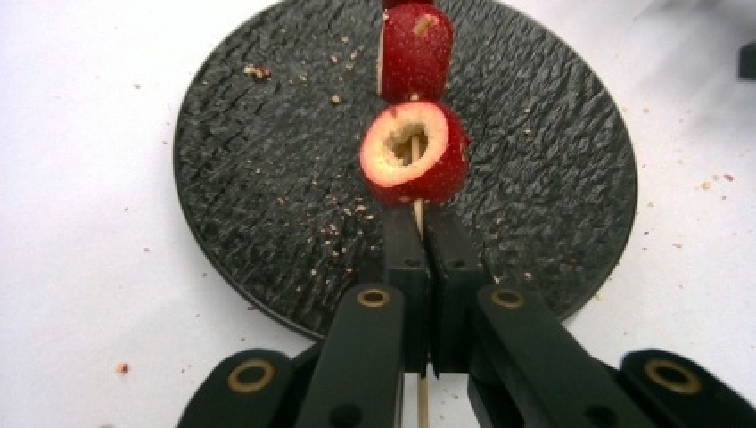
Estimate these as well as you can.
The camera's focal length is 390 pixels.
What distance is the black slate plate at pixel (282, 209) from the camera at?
~0.164 m
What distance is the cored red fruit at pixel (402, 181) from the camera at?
~0.098 m
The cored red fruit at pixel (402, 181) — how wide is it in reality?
~0.028 m
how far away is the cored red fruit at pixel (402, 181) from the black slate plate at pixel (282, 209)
~0.081 m
